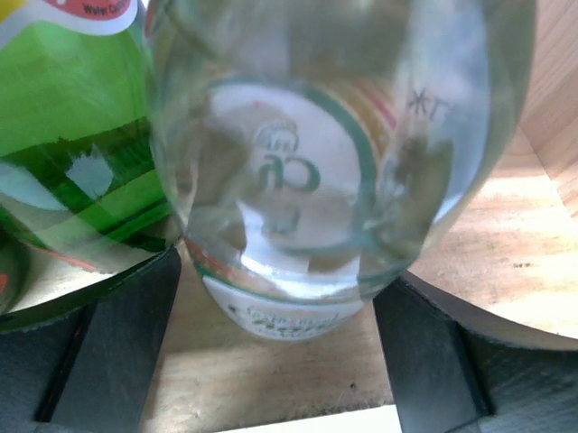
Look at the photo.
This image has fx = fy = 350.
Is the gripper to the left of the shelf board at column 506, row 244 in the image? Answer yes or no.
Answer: yes
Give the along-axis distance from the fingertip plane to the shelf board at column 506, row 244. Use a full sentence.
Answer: The along-axis distance from the fingertips to the shelf board at column 506, row 244 works out to 0.8 inches.
